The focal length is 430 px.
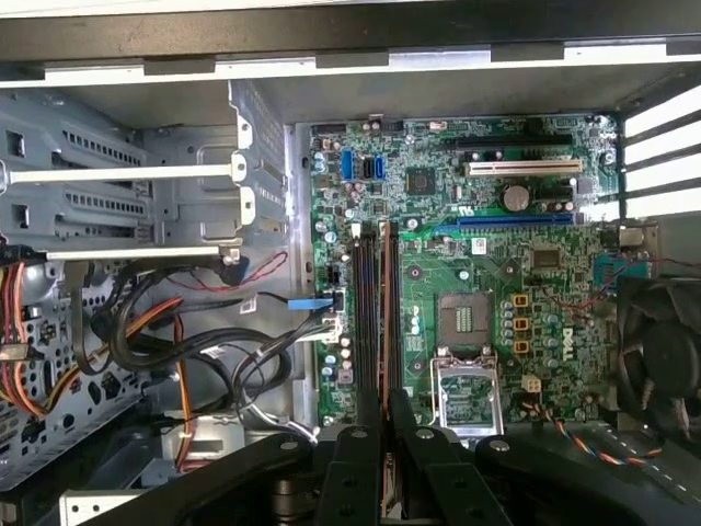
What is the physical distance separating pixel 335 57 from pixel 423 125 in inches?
6.48

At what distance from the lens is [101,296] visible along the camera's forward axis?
31.1cm

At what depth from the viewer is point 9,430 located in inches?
8.96

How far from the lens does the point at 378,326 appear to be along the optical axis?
1.128ft

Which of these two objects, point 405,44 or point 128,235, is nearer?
point 405,44

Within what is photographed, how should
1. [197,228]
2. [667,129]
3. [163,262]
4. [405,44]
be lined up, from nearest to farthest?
1. [405,44]
2. [163,262]
3. [667,129]
4. [197,228]

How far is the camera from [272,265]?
1.162ft

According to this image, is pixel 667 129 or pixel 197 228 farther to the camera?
pixel 197 228

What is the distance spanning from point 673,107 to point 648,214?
72 millimetres

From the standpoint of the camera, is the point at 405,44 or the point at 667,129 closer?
the point at 405,44

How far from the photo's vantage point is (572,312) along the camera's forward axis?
1.135 feet

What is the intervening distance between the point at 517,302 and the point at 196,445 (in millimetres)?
265

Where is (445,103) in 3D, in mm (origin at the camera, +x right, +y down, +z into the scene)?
(67, -117, 309)

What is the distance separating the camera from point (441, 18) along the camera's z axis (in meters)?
0.18

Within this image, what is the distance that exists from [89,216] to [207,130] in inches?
4.78

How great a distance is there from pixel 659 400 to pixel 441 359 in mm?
144

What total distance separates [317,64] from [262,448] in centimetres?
15.8

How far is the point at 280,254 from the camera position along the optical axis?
13.91 inches

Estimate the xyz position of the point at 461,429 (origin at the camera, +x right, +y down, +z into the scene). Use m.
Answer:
(0.086, 0.126, 0.337)

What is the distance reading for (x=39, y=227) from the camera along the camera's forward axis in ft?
0.76

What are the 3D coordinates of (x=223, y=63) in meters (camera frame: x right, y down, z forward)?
(-0.056, -0.090, 0.190)

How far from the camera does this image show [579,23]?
0.18m

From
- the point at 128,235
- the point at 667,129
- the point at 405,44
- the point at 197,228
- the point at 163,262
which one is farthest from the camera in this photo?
the point at 197,228
